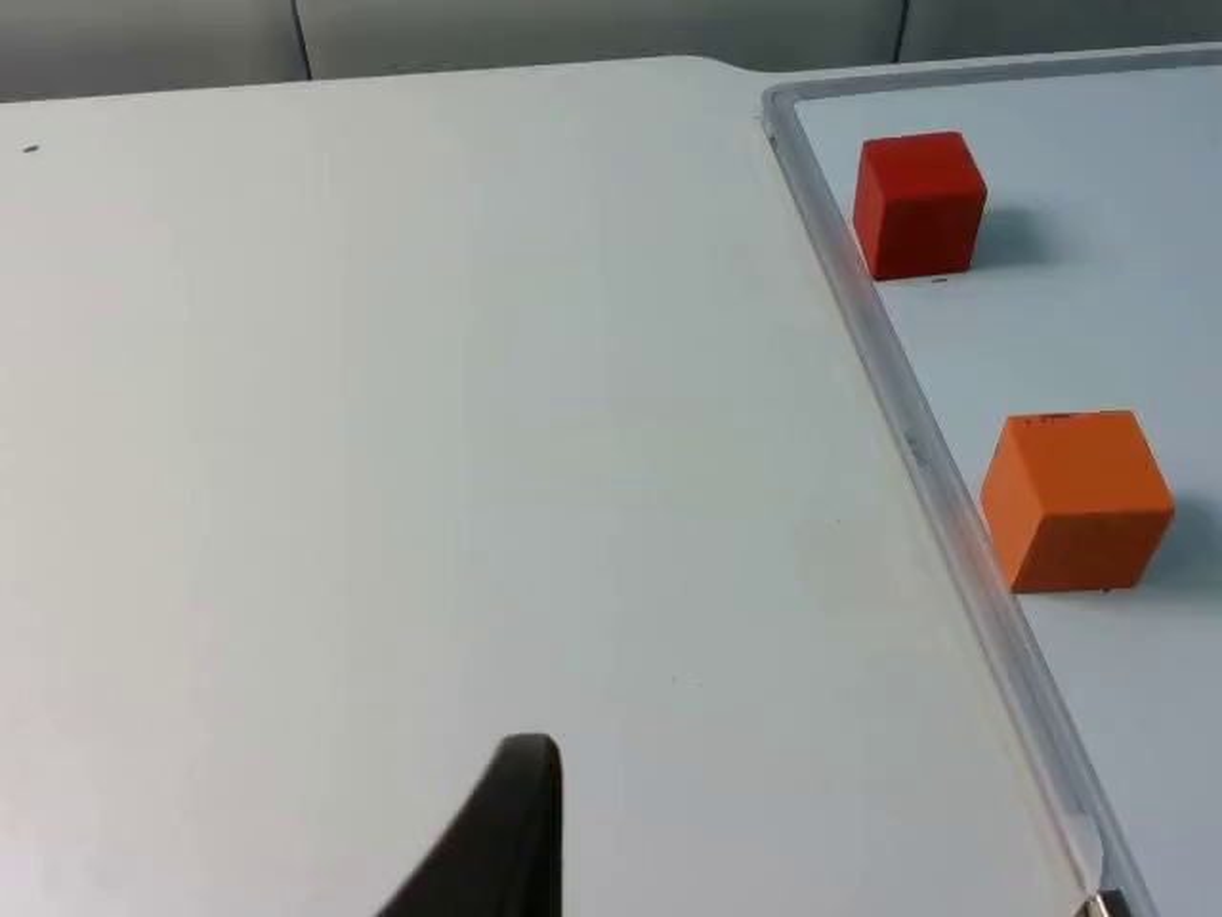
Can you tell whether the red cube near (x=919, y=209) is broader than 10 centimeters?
no
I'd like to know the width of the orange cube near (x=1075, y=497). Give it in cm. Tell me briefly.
About 7.3 centimeters.
